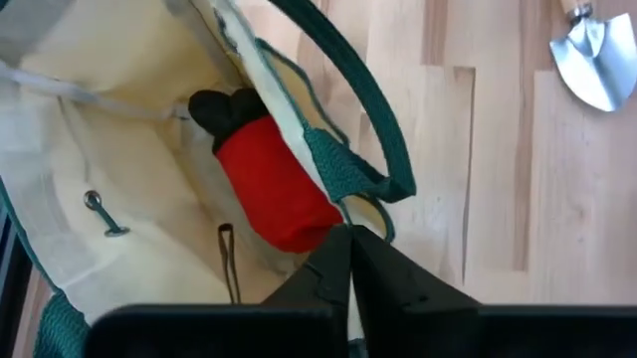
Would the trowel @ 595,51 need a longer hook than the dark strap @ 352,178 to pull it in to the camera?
Yes
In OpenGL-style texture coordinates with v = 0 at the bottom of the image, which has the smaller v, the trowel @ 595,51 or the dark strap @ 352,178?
The dark strap
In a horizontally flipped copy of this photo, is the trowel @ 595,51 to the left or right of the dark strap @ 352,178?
Left
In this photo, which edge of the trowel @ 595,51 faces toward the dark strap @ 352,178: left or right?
Left
